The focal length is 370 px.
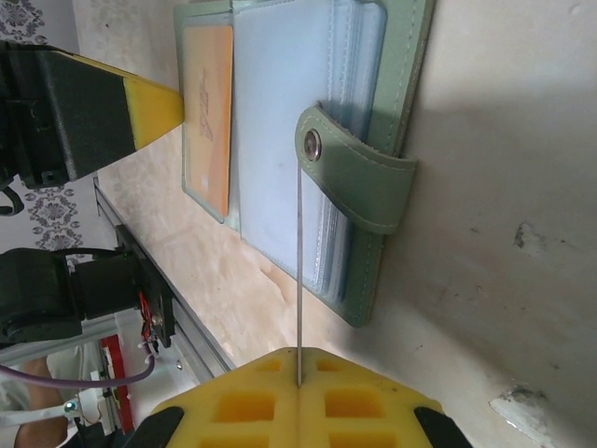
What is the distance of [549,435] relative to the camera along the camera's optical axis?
3.30 inches

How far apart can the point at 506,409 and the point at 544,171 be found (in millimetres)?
59

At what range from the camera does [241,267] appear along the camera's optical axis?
20.5 cm

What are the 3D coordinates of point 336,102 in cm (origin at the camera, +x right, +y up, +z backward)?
(1.1, 3.7, -10.9)

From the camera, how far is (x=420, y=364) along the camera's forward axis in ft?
0.37

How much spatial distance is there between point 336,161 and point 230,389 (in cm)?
6.7

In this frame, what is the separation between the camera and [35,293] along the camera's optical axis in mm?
335

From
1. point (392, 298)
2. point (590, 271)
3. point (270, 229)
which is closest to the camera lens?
point (590, 271)

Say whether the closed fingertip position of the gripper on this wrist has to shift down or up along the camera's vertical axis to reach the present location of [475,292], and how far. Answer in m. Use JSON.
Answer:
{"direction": "up", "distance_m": 0.019}

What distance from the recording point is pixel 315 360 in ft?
0.27

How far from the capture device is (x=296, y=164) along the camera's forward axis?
5.12 inches

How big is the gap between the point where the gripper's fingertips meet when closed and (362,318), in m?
0.04

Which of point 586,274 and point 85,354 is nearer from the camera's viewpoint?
point 586,274

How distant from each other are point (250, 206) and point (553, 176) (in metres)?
0.12

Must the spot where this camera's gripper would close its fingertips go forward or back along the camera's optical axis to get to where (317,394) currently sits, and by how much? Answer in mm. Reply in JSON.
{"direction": "back", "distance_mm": 25}

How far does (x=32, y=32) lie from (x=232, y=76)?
0.57m

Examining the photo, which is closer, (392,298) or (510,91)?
(510,91)

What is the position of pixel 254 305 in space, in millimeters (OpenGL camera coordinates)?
(-24, -42, -200)

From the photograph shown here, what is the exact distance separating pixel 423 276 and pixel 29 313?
1.181 feet

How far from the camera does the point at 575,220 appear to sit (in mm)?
72

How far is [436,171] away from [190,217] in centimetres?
19.9

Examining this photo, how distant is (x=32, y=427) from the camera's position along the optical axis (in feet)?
3.69

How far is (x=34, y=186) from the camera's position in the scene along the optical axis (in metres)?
0.18

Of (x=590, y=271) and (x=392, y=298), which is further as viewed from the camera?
(x=392, y=298)

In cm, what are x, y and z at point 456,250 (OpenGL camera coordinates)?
(4.1, -0.6, -9.5)

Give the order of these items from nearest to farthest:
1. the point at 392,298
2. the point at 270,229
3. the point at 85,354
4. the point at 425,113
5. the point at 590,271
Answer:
1. the point at 590,271
2. the point at 425,113
3. the point at 392,298
4. the point at 270,229
5. the point at 85,354

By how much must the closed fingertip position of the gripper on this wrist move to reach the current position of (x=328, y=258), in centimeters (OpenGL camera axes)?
(1.0, 2.5, -3.5)
